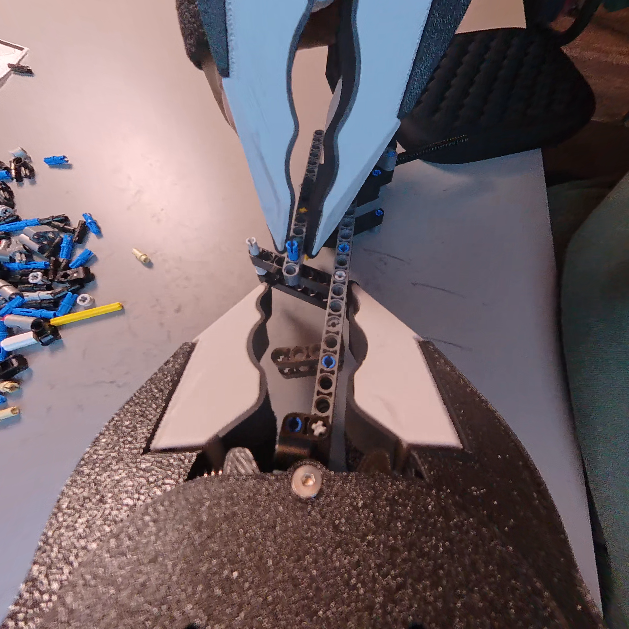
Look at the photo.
<question>What's the distance from my viewpoint to the point at (189, 428) in centimeters? Return JSON.</question>
<answer>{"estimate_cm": 6.6}</answer>
<question>Could you estimate how far the point at (324, 419) is from the camera in centimeters? Return JSON.</question>
<answer>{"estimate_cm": 8.5}</answer>
<question>Compared with the point at (469, 46), is the point at (541, 348) closer to the camera? Return JSON.</question>
<answer>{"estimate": true}</answer>
